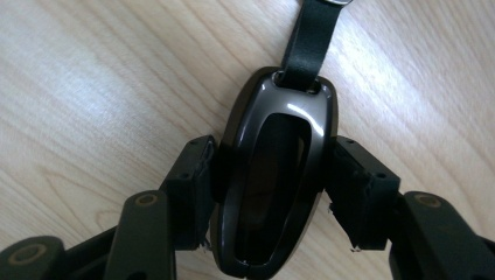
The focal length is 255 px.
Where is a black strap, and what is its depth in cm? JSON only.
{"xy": [309, 39], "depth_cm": 7.4}
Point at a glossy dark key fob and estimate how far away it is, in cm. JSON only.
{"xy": [275, 187], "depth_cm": 8.2}
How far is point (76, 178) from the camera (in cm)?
11.1
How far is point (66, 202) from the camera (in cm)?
11.4
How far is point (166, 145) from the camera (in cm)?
10.6
